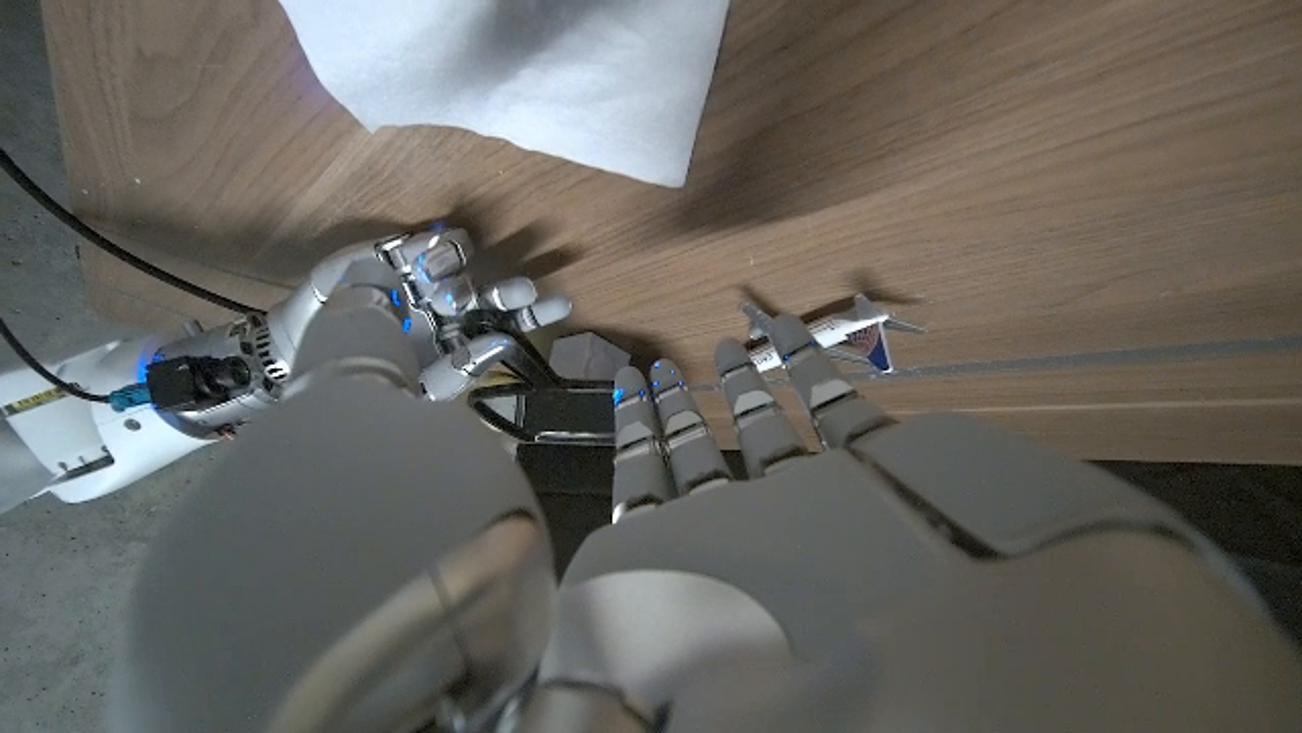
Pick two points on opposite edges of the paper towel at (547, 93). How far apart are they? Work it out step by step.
True size ≈ 15.2 cm
Endpoints: (334, 93), (704, 93)
Size in pixels = 704 − 334 = 370 px
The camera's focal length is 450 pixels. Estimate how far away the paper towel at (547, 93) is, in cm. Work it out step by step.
Depth = focal length × true size ÷ size in pixels = 450 × 15.2 ÷ 370 = 18.5 cm
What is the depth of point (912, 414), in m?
0.44
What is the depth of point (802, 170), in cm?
19.6
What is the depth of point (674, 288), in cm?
30.9
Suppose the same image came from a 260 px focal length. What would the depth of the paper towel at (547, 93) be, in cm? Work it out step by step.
Depth = focal length × true size ÷ size in pixels = 260 × 15.2 ÷ 370 = 10.7 cm
